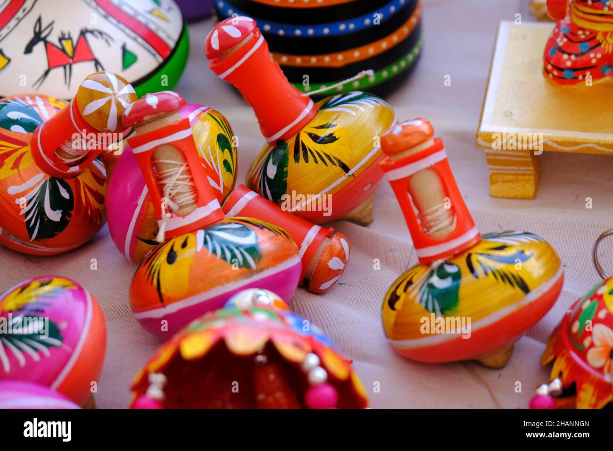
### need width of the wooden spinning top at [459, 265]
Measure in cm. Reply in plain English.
Approximately 5.5 centimeters.

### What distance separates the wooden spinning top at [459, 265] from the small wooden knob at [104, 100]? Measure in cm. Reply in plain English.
About 14.5 centimeters.

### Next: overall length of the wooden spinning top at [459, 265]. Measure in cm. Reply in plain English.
9.0 centimeters.

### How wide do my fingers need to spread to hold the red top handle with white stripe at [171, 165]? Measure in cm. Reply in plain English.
My estimate is 2.1 centimeters.

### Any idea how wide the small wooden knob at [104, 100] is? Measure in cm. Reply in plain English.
Approximately 2.2 centimeters.

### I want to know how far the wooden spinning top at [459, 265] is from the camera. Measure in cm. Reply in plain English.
It's about 36.3 centimeters away.

